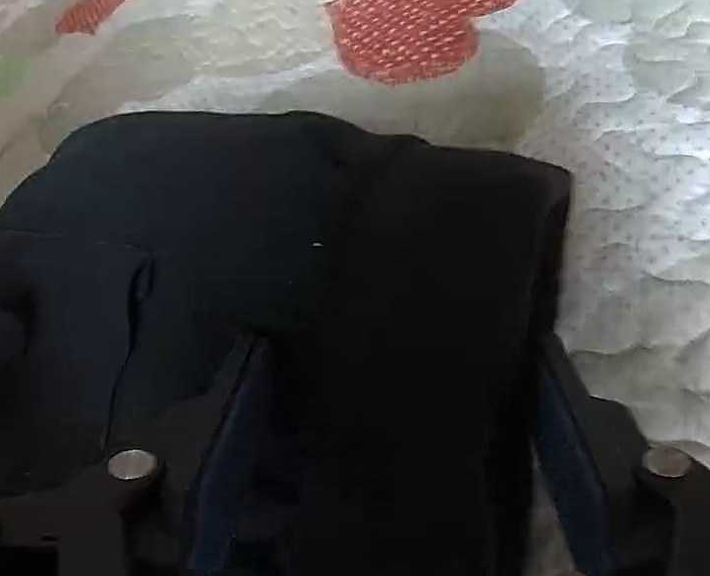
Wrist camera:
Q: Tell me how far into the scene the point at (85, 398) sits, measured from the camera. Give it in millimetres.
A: 146 millimetres
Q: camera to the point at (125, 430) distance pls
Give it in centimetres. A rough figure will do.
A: 14 centimetres
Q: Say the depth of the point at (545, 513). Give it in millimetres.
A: 140 millimetres
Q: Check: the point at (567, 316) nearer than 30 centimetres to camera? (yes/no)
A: Yes
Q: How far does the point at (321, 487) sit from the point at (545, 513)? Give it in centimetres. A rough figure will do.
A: 6 centimetres
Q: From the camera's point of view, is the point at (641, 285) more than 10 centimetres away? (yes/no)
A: Yes
